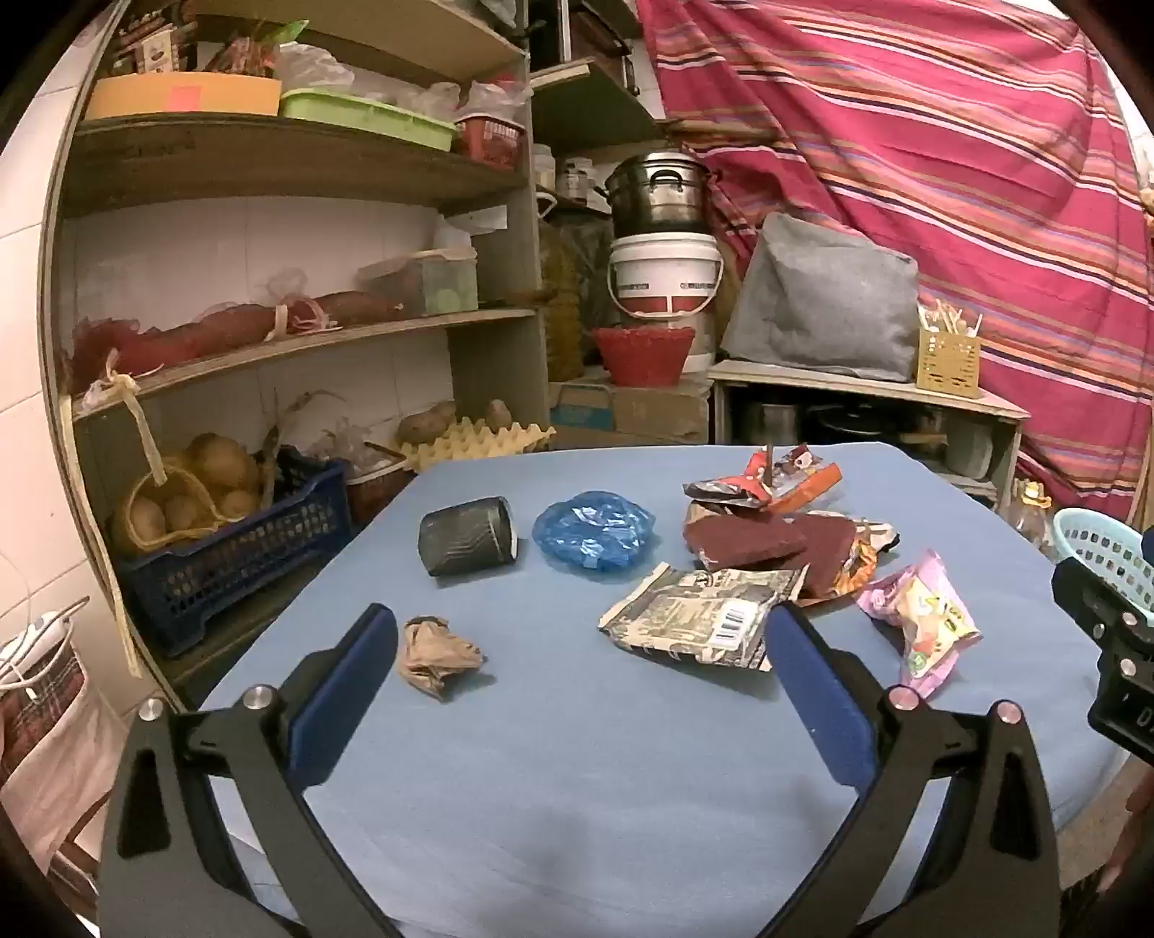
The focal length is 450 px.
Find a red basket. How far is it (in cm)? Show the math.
Location: (647, 356)
Edges: (602, 356), (686, 356)
Size in pixels = 686 - 602 = 84 px
Actual size ~ 18.5 cm
Depth = focal length * actual size / size in pixels = 450 * 18.5 / 84 = 99.1 cm
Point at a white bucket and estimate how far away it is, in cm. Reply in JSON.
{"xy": [667, 275], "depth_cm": 101.7}
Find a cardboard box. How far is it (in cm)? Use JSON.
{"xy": [591, 412], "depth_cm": 93.9}
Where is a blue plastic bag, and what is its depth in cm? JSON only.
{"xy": [595, 529], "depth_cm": 35.3}
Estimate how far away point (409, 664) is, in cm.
22.5
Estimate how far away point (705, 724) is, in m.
0.204
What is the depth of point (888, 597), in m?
0.241
